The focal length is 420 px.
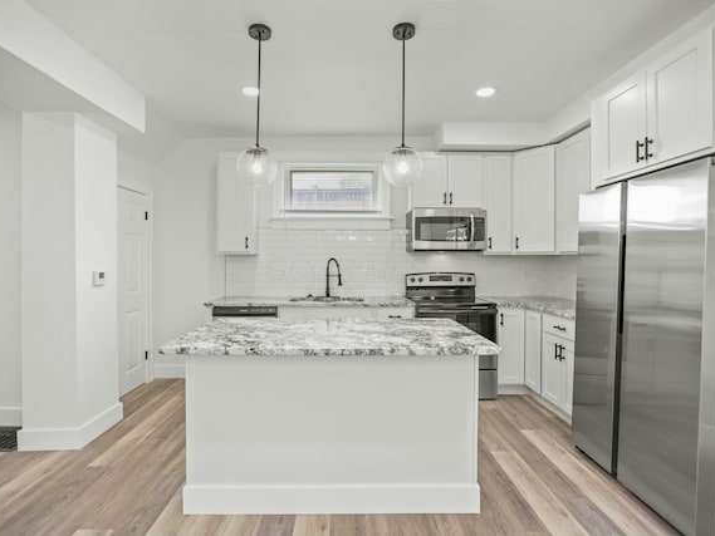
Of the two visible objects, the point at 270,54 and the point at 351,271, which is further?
the point at 351,271

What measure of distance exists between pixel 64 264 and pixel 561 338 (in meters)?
3.77

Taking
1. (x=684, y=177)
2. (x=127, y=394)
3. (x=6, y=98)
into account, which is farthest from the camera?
(x=127, y=394)

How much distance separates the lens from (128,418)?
339cm

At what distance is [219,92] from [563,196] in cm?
314

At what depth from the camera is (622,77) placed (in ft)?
10.0

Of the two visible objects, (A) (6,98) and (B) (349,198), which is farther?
(B) (349,198)

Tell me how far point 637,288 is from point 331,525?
79.2 inches

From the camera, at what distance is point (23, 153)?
2.79 m

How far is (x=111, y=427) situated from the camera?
10.5ft

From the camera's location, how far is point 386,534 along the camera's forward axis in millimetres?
1979

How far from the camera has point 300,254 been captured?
4546 mm

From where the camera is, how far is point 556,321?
351 centimetres

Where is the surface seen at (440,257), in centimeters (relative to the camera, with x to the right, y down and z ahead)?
(91, -11, 463)

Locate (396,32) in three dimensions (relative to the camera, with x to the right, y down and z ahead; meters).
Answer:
(0.23, -1.38, 2.45)

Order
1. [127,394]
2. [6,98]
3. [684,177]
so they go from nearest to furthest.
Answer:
[684,177] < [6,98] < [127,394]

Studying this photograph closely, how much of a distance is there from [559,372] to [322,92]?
2983 mm

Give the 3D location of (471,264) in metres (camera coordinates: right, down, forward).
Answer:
(1.25, -0.04, 4.63)

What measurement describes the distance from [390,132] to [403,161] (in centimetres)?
236

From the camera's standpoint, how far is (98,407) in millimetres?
3083

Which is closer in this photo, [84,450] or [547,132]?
[84,450]

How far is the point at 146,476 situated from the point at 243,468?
0.81 meters

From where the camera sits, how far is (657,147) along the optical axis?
91.5 inches
